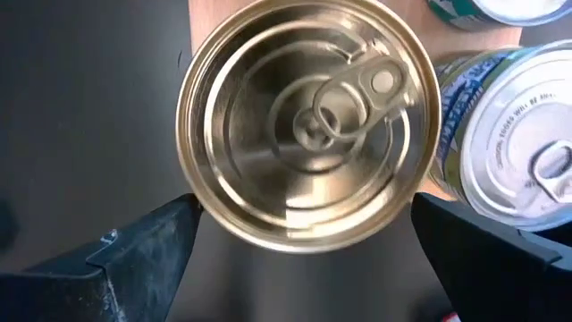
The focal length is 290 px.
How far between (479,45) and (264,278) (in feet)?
0.77

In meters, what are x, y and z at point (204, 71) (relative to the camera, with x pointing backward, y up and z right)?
(-0.089, 0.028, -0.025)

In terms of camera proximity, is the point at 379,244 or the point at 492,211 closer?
the point at 492,211

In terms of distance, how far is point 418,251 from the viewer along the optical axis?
264 mm

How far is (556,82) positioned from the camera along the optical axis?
0.12m

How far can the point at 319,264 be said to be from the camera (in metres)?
0.26

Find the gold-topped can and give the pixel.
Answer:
[307,125]

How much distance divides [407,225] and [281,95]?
0.683 feet

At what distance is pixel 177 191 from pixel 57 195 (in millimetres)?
90

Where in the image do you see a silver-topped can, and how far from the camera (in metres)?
[524,153], 0.125 metres

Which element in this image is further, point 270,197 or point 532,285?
point 270,197

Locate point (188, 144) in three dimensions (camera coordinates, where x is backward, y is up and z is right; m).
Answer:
(-0.091, 0.005, -0.030)

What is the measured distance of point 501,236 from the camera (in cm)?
7.0

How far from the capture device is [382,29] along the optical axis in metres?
0.09

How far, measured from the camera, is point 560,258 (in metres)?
0.06

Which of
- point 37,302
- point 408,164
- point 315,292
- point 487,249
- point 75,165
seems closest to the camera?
point 37,302

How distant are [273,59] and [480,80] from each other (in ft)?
0.30

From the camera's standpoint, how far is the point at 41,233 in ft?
0.75

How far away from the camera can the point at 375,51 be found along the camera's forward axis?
92 millimetres
